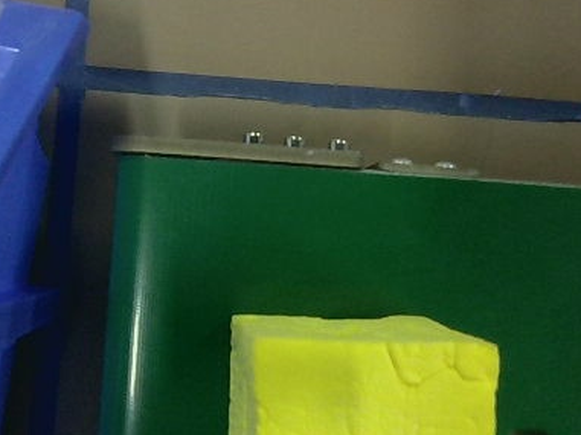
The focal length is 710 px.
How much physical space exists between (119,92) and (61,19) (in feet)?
0.173

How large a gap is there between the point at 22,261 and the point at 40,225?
2.7 cm

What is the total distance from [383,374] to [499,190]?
8.7 cm

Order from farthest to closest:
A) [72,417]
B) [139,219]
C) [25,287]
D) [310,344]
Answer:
[72,417]
[25,287]
[139,219]
[310,344]

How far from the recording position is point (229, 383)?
0.223 meters

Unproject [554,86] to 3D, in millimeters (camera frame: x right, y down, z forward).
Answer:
(111, -55, 305)

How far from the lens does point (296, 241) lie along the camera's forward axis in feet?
0.742

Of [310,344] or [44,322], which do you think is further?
[44,322]

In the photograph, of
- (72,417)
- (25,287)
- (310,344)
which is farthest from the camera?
(72,417)

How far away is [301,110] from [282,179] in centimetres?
7.8

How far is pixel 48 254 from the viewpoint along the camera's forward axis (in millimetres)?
285

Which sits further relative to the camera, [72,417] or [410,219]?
[72,417]

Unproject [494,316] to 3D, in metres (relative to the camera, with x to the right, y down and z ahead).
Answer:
(0.065, 0.032, 0.232)

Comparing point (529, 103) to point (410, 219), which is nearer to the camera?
point (410, 219)

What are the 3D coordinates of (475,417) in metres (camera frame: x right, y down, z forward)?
(0.044, 0.048, 0.174)

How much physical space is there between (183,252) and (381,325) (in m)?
0.066

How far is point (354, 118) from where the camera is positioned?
0.977 feet

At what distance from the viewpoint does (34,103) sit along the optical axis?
0.206 metres

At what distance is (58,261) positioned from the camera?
28.5cm

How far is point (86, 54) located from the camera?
289mm

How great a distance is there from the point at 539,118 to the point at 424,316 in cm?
12.2

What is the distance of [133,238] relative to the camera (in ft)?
0.734

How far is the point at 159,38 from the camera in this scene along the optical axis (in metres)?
0.291
